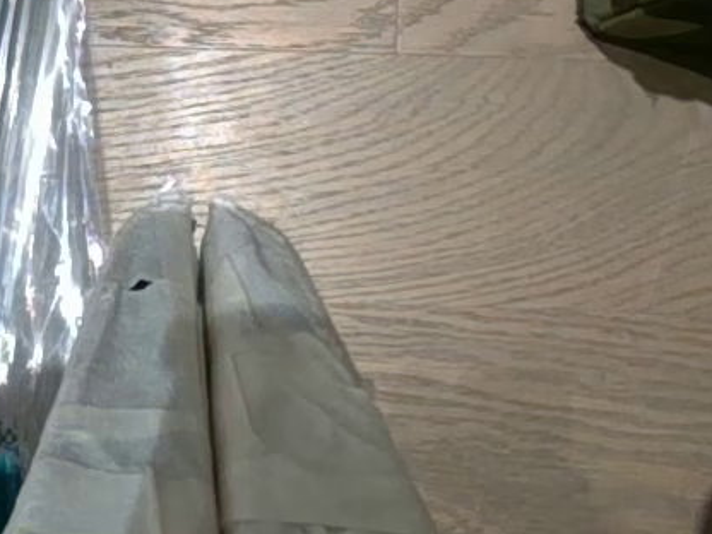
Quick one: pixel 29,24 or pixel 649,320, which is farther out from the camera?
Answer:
Pixel 649,320.
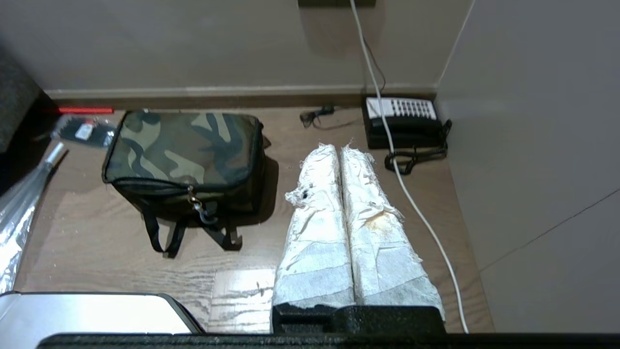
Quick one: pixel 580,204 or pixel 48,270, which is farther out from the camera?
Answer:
Pixel 48,270.
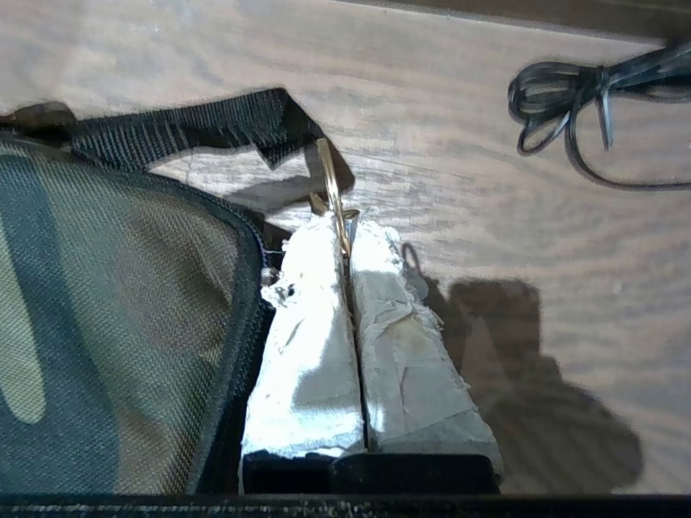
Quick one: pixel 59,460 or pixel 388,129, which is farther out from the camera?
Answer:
Pixel 388,129.
